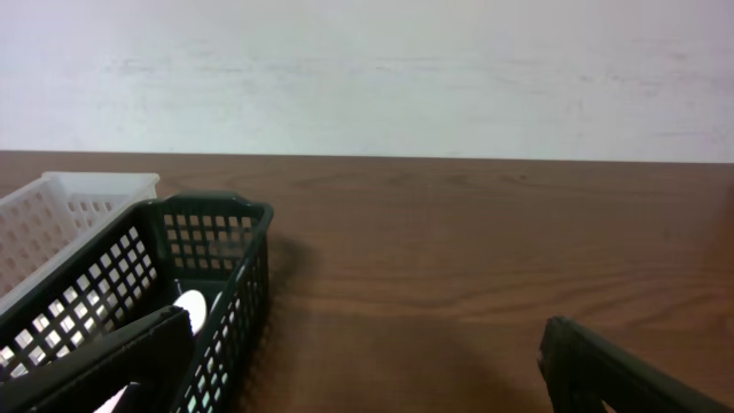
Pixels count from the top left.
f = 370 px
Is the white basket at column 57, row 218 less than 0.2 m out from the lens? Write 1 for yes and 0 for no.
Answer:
0
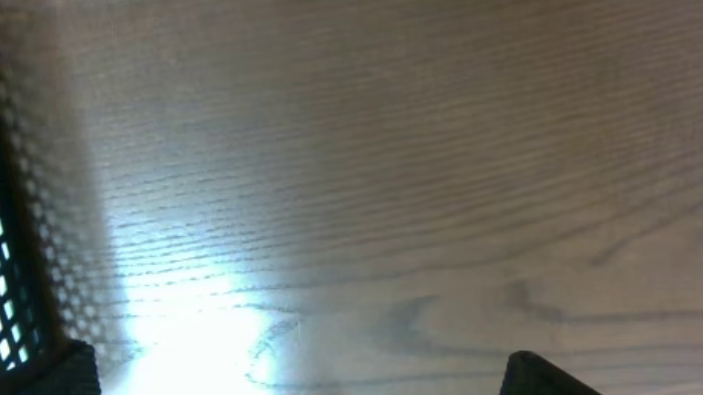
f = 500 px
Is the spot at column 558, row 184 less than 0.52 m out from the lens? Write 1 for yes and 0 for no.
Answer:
1
